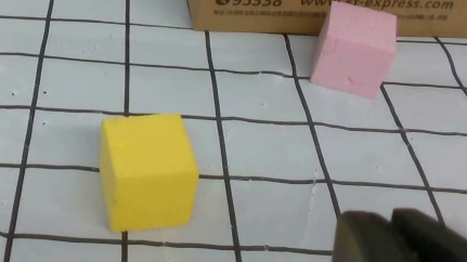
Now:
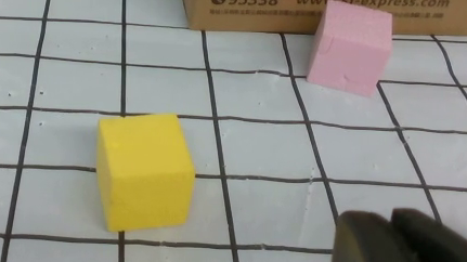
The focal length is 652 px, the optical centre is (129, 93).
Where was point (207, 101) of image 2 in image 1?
[210, 101]
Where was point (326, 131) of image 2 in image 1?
[329, 132]
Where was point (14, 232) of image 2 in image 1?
[17, 231]
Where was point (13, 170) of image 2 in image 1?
[16, 169]
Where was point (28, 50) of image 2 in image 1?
[32, 49]
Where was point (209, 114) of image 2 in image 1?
[213, 114]
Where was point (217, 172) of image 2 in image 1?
[220, 173]
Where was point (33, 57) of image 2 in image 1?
[36, 57]
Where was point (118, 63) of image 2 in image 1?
[122, 63]
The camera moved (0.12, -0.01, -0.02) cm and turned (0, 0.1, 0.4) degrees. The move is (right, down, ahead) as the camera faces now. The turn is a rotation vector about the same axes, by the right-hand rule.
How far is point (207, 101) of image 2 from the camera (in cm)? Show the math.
Same point in image 1: (210, 101)
Lens distortion: small
Corrected for the turn = (210, 101) rotated by (0, -0.1, -0.4) degrees = (209, 100)
Disparity in x = 209 - 207 = 2 px, too small to triangulate
Depth ≈ 35.1 cm
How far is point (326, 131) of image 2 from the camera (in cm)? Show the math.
Same point in image 1: (329, 132)
Lens distortion: small
Corrected for the turn = (329, 132) rotated by (0, -0.1, -0.4) degrees = (328, 131)
Disparity in x = 328 - 326 = 2 px, too small to triangulate
Depth ≈ 34.1 cm
